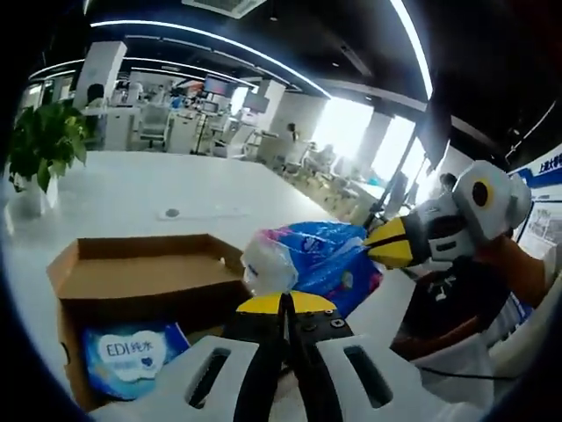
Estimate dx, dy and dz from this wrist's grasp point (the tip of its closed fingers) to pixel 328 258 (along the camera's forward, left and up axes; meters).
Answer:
(0.017, -0.035, 0.012)

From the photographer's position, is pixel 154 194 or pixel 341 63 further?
pixel 341 63

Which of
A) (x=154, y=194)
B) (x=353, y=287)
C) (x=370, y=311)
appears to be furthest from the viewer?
(x=154, y=194)

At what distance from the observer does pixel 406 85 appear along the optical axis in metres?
2.52

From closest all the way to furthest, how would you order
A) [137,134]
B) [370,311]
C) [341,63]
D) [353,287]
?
[353,287], [370,311], [137,134], [341,63]

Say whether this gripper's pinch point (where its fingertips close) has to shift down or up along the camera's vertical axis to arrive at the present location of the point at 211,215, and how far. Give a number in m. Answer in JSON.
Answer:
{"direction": "up", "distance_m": 0.032}

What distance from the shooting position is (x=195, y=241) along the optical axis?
347 millimetres

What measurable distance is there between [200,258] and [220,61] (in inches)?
248.78

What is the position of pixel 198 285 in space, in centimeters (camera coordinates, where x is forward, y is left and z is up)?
(21.5, 12.2, -10.2)

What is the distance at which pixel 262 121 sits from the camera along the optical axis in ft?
19.02

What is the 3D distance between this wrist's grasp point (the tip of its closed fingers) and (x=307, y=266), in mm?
20

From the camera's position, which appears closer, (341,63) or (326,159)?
(341,63)

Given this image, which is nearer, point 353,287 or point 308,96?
point 353,287

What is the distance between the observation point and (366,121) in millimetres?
4440

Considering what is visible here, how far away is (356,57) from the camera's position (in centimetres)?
242.5

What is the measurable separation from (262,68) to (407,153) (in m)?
5.40

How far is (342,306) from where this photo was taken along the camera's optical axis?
0.418ft

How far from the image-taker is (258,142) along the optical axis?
4418 mm

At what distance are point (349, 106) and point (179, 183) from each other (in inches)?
217.49

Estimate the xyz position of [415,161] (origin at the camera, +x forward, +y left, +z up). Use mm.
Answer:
(3255, -2798, 1053)

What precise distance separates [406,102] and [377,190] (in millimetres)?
2417

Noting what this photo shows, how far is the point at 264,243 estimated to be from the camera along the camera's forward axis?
134 millimetres

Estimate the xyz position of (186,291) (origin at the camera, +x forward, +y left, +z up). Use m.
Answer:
(0.199, 0.132, -0.107)

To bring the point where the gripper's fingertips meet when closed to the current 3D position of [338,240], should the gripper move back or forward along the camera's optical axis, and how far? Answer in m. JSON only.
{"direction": "forward", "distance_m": 0.034}

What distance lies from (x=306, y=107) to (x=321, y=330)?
21.047 feet

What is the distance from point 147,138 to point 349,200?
3.76 metres

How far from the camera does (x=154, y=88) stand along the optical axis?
3795 mm
